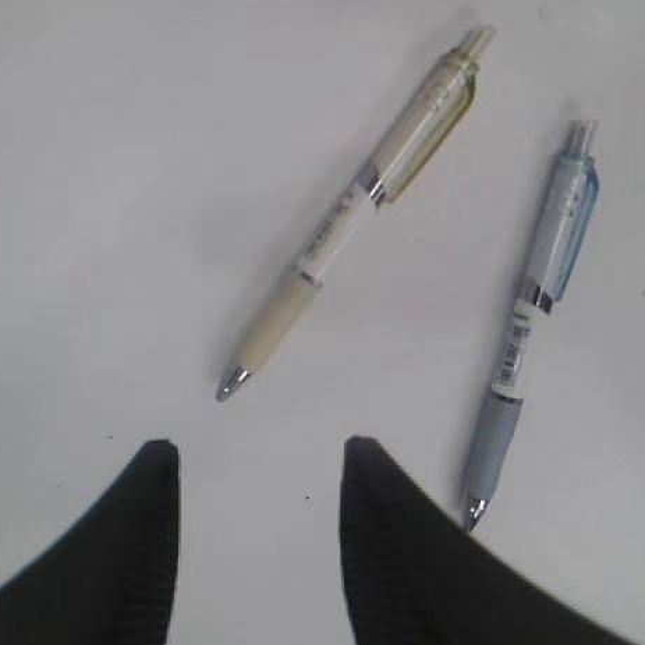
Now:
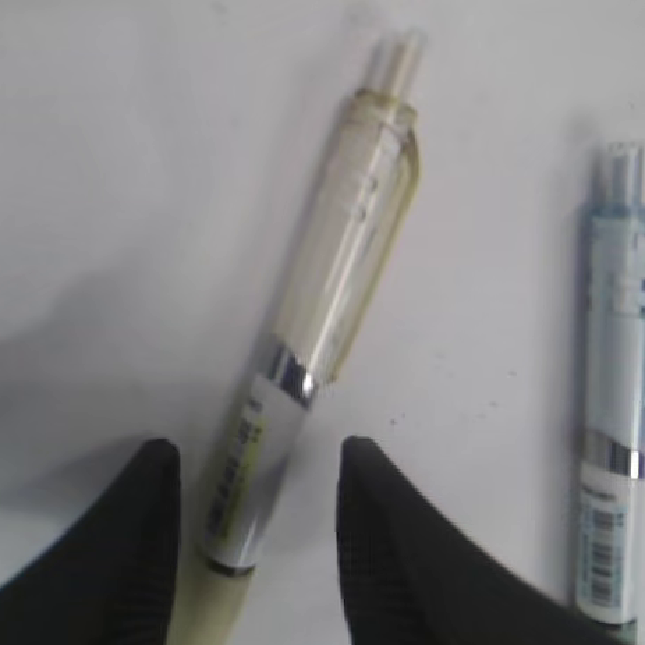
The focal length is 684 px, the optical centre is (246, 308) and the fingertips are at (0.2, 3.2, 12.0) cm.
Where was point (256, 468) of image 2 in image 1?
[341, 229]
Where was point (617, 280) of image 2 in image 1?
[563, 193]
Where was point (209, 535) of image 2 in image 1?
[304, 258]
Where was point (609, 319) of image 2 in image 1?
[552, 215]
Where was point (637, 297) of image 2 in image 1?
[570, 204]
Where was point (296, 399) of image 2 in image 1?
[371, 197]
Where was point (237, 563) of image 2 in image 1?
[315, 277]
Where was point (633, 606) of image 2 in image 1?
[522, 391]
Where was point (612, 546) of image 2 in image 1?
[518, 348]
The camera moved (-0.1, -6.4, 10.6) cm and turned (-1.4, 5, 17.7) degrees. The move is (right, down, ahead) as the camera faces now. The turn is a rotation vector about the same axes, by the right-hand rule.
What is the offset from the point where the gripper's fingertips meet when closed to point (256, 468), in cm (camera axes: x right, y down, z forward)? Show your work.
Same point in image 1: (341, 229)
Lens distortion: small
With the camera's turn undone = (341, 229) rotated by (1.4, -5, -17.7) degrees = (251, 197)
Parallax in y = 197 - 468 = -271 px
Pixels from centre = 197 - 308 = -111 px
Depth = (focal length * move down - pixels from centre * move ahead) / parallax = (684 * (-6.4) - (-111) * 10.6) / (-271) = (-4377.6 - (-1176.6)) / (-271) = -3201 / (-271) = 11.8 cm
Right of the camera = (x - centre x) * depth / focal length = (256 - 246) * 11.8 / 684 = 0.2 cm
Down from the camera = (y - centre y) * depth / focal length = (468 - 308) * 11.8 / 684 = 2.8 cm
From the fingertips = (right, down, depth) - fingertips = (0.2, 2.8, 11.8) - (0.2, 3.2, 12.0) = (0.0, -0.4, -0.2) cm
Would the fingertips close on that exact spot? yes
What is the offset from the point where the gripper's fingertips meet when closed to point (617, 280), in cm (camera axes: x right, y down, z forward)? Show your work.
Same point in image 1: (563, 193)
Lens distortion: small
With the camera's turn undone = (563, 193) rotated by (1.4, -5, -17.7) degrees = (445, 100)
Parallax in y = 100 - 280 = -180 px
Pixels from centre = 100 - 308 = -208 px
Depth = (focal length * move down - pixels from centre * move ahead) / parallax = (684 * (-6.4) - (-208) * 10.6) / (-180) = (-4377.6 - (-2204.8)) / (-180) = -2172.8 / (-180) = 12.1 cm
Right of the camera = (x - centre x) * depth / focal length = (617 - 246) * 12.1 / 684 = 6.6 cm
Down from the camera = (y - centre y) * depth / focal length = (280 - 308) * 12.1 / 684 = -0.5 cm
From the fingertips = (right, down, depth) - fingertips = (6.6, -0.5, 12.1) - (0.2, 3.2, 12.0) = (6.4, -3.7, 0.1) cm
Would the fingertips close on that exact spot? no
